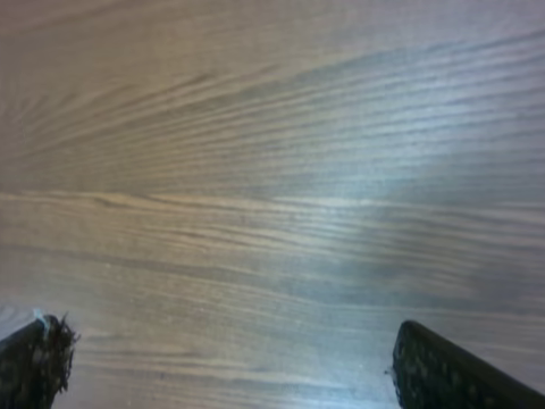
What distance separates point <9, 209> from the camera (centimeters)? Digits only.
46.7
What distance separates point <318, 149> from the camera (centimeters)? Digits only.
32.4
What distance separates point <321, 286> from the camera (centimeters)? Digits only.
33.0
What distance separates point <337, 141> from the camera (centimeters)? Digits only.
31.8
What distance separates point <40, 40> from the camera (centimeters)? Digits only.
42.9
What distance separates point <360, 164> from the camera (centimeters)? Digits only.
31.3
